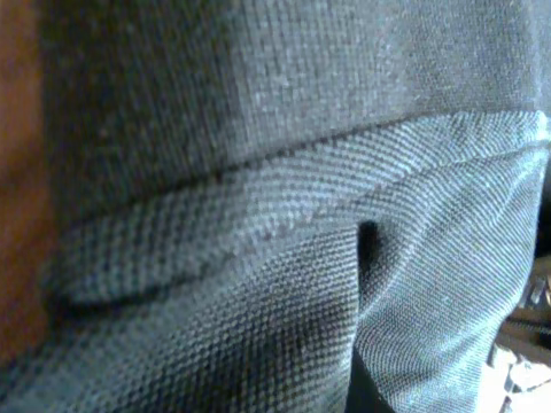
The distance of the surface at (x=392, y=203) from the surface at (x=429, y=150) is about 1.2cm.
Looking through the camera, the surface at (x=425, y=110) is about 6.8cm away.
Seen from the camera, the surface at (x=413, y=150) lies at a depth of 6.7cm.
